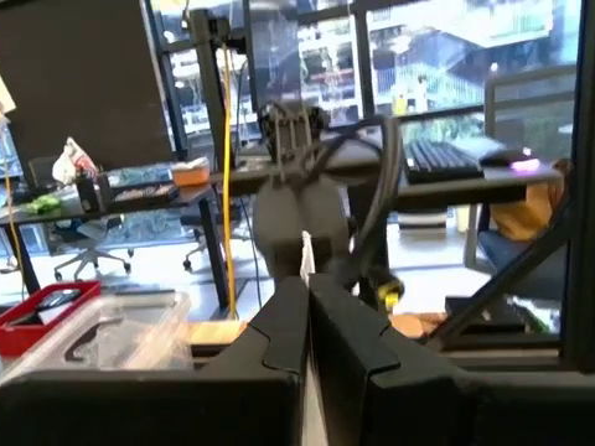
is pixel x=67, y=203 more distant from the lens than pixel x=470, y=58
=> nope
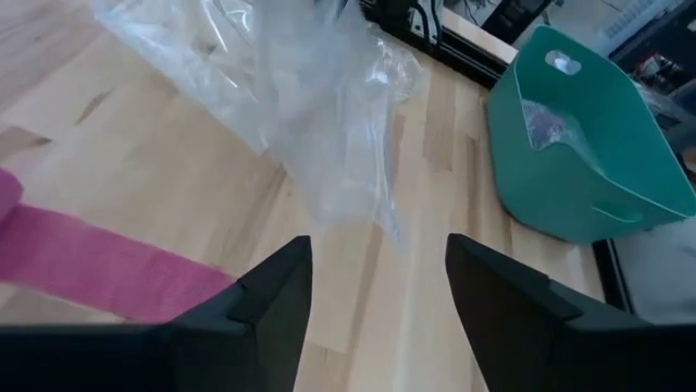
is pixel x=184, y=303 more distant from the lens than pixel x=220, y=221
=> nope
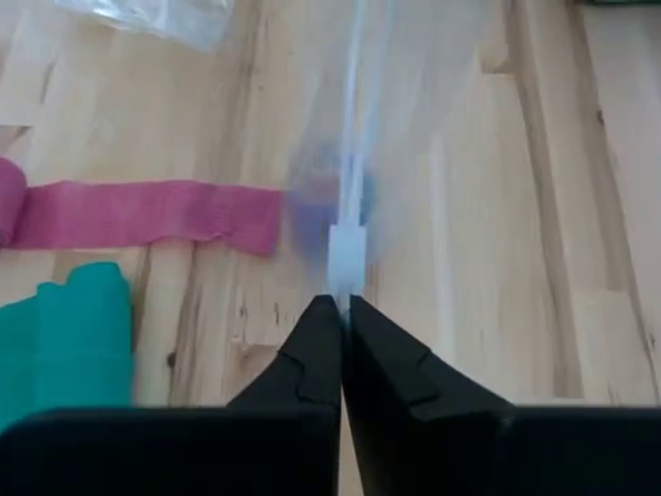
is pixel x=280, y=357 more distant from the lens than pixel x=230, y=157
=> nope
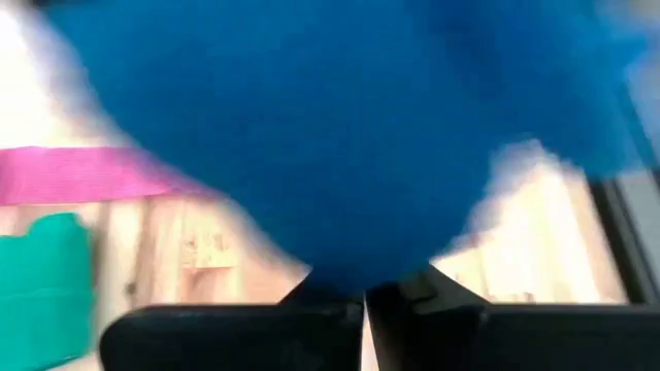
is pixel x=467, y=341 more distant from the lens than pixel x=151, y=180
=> nope
